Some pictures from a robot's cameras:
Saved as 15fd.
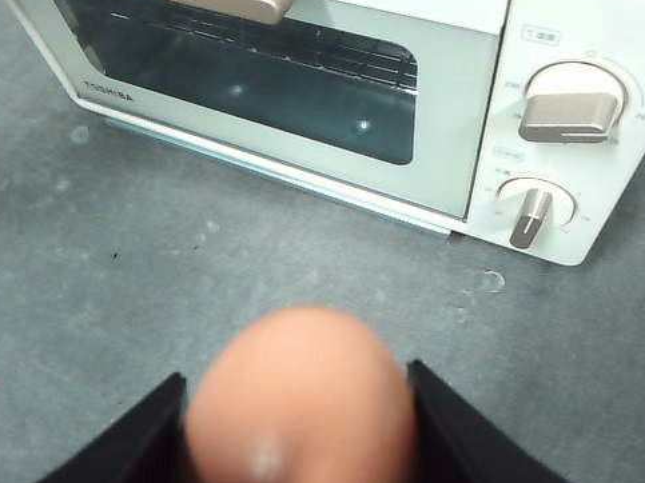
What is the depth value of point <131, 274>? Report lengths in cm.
approximately 40.0 centimetres
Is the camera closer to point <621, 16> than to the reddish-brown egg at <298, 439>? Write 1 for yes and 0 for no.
0
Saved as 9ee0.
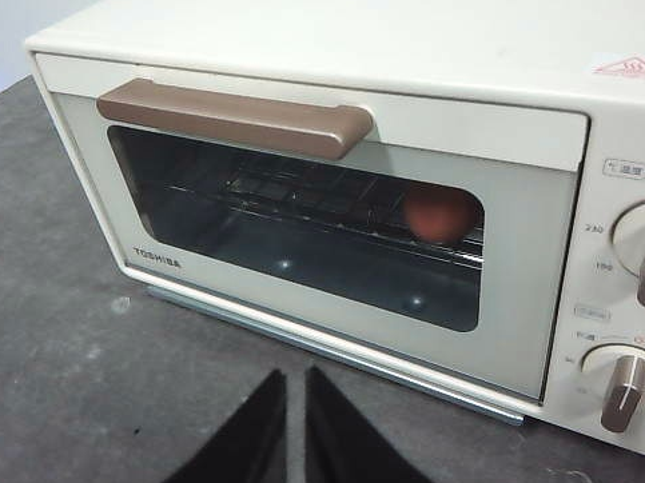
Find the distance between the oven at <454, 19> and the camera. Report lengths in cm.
approximately 27.0 centimetres
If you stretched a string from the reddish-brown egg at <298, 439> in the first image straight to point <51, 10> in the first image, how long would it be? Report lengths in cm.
approximately 35.0 centimetres
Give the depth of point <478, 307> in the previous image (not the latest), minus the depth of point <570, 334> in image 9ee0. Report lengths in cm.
9.8 centimetres
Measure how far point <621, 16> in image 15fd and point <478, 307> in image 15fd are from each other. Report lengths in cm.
approximately 19.7 centimetres
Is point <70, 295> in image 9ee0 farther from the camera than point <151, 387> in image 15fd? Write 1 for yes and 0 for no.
1
